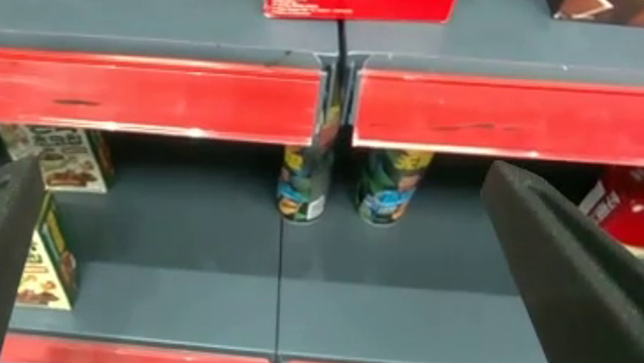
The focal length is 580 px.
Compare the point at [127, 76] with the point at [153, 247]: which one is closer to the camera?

point at [127, 76]

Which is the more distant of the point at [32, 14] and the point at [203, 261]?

point at [203, 261]

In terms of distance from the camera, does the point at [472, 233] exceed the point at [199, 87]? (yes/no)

Yes

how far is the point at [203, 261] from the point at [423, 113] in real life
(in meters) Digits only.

0.442

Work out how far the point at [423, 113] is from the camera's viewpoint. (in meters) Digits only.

0.316

